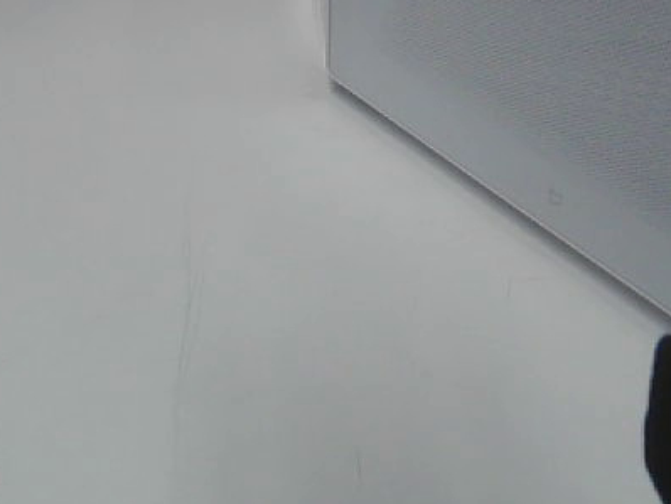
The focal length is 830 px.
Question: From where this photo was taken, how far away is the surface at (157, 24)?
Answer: 599 millimeters

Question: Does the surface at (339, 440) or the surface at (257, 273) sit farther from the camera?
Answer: The surface at (257, 273)

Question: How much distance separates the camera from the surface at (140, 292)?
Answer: 443 millimeters

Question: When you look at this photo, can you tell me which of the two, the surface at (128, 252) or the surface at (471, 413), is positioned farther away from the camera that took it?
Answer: The surface at (128, 252)

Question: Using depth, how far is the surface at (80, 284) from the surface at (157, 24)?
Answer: 238 millimeters

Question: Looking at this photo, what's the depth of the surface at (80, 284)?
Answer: 448 millimeters

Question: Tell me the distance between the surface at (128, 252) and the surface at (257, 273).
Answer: 74 millimeters

